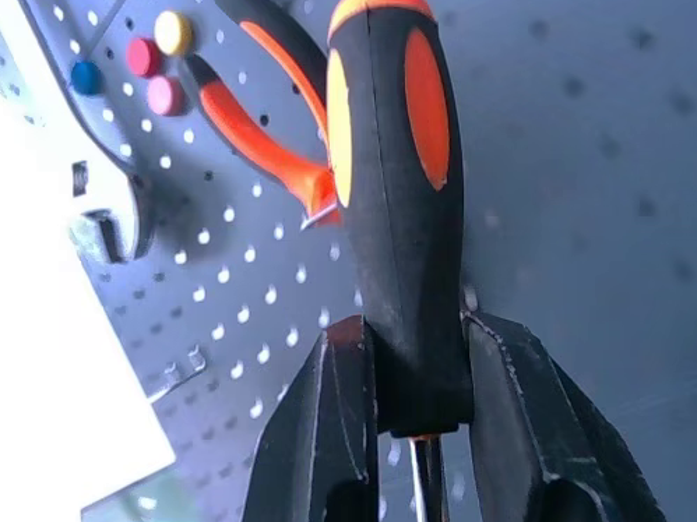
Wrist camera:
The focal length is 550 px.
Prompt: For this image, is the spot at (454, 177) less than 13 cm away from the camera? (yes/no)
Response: yes

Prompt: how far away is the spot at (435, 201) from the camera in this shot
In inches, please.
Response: 3.6 in

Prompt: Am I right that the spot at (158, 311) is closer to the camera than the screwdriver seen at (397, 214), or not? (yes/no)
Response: no

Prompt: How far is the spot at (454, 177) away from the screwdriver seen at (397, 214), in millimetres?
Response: 12 mm

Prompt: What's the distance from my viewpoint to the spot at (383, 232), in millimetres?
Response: 93 mm

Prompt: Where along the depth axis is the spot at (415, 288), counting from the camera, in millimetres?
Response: 92 mm

